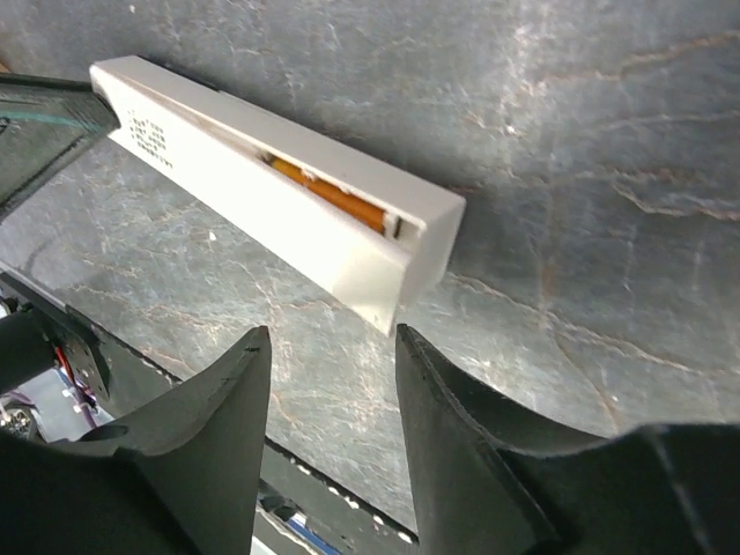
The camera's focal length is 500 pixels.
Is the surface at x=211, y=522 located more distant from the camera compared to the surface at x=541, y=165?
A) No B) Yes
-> A
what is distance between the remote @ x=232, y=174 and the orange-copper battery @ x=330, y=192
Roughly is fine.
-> 4cm
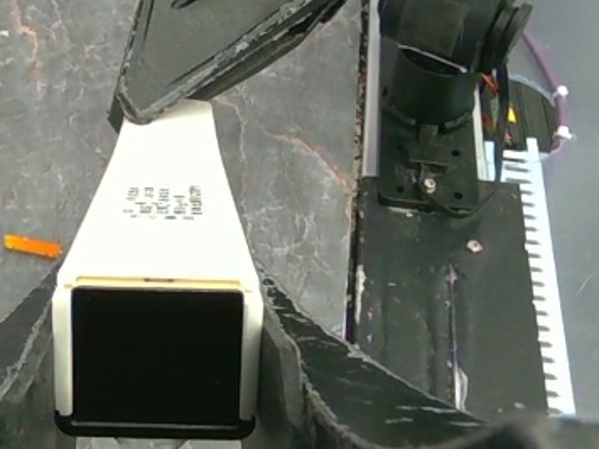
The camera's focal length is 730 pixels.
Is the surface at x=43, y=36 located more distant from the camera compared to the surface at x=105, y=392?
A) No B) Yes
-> B
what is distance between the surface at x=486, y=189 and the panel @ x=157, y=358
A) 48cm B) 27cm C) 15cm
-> A
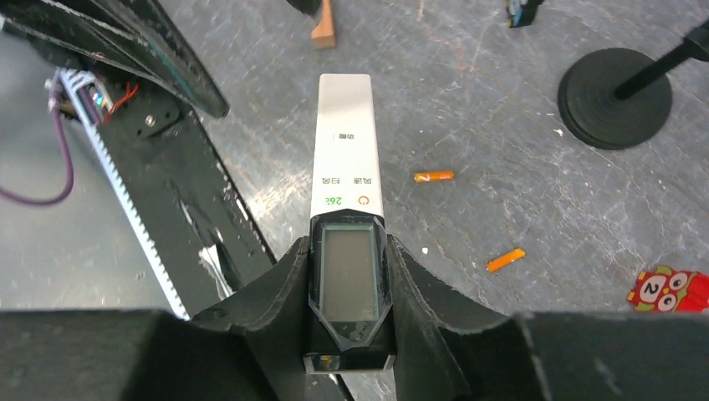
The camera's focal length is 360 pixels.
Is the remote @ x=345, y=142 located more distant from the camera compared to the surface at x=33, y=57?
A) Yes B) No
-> B
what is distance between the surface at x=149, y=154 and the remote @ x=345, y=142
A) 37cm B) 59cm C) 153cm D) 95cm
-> A
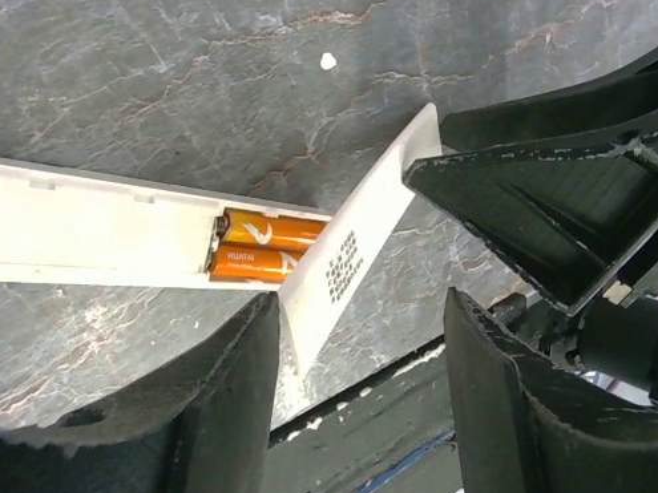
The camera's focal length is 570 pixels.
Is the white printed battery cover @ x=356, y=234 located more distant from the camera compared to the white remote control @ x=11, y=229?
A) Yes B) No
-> A
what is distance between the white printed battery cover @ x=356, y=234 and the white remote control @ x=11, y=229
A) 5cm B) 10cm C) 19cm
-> B
